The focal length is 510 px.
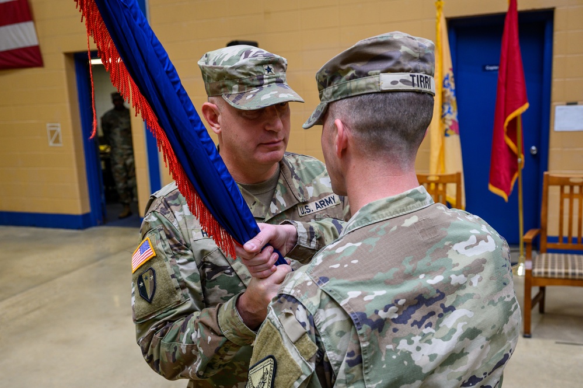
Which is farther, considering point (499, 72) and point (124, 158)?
point (124, 158)

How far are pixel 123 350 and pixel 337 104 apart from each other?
291 cm

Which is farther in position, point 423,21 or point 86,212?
point 86,212

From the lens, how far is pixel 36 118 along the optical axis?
6398mm

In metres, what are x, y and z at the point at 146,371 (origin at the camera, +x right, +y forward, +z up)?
(-0.88, 3.09, -1.08)

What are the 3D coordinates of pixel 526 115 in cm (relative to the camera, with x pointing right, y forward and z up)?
(213, 461, 71)

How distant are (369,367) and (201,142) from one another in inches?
21.9

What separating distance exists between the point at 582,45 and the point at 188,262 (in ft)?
13.6

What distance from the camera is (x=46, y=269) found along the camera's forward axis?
5.00m

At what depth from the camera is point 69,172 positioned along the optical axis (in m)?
6.35

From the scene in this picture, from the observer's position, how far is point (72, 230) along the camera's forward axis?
21.2 ft

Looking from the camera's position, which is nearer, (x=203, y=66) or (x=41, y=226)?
(x=203, y=66)

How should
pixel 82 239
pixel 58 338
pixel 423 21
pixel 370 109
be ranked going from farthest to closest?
pixel 82 239 → pixel 423 21 → pixel 58 338 → pixel 370 109

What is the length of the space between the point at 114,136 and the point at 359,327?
21.6 ft

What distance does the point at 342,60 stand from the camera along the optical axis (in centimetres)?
96

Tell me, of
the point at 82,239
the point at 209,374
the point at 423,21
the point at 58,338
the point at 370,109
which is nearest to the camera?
the point at 370,109

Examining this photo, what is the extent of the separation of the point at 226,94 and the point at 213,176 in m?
0.41

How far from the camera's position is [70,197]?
6.40 m

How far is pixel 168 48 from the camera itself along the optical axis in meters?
5.52

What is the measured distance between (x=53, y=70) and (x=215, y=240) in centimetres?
595

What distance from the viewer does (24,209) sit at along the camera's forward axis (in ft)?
22.0

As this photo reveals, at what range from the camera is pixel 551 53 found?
171 inches

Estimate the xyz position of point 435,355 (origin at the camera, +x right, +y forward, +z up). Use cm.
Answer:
(24, 85, -27)
